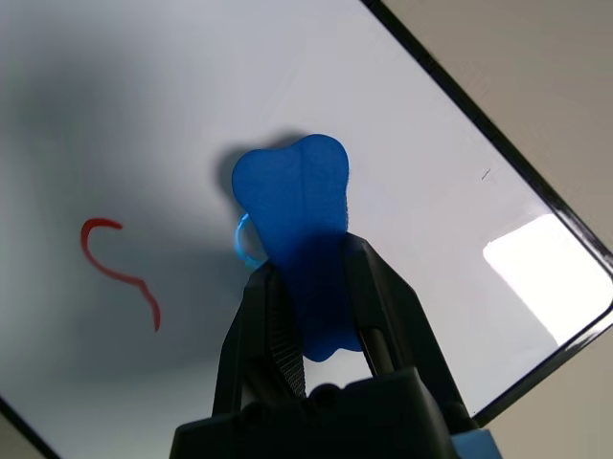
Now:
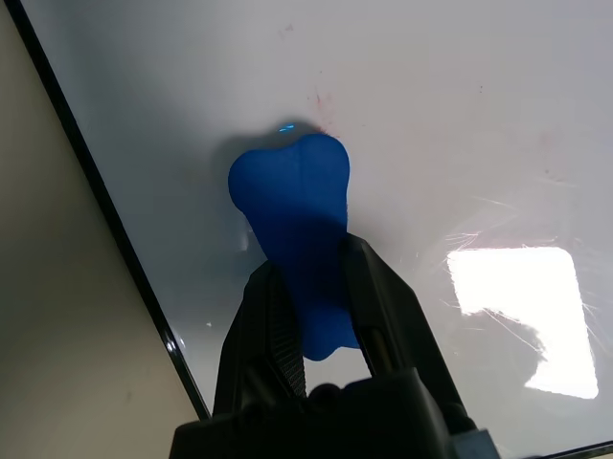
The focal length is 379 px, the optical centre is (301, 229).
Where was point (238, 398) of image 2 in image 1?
on the gripper
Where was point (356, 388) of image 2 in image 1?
on the gripper
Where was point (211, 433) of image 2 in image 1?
on the gripper
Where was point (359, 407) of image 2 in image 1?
on the gripper
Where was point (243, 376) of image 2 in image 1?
on the gripper
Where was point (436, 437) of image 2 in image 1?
on the gripper
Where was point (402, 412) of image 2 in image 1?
on the gripper
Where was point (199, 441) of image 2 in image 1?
on the gripper
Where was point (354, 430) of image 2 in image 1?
on the gripper
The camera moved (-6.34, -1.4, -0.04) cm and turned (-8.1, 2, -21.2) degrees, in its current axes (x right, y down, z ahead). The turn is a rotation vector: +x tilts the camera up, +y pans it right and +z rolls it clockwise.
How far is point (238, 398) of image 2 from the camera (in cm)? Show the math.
Same point in image 1: it moves with the camera, so can't triangulate
Depth by eye ≈ 8.5 cm
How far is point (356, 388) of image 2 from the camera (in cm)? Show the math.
Same point in image 1: it moves with the camera, so can't triangulate
Depth by eye ≈ 6.4 cm
